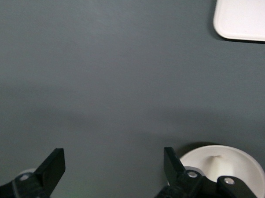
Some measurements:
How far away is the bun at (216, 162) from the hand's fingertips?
Close to 12.7 inches.
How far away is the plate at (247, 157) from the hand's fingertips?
Close to 13.3 inches.
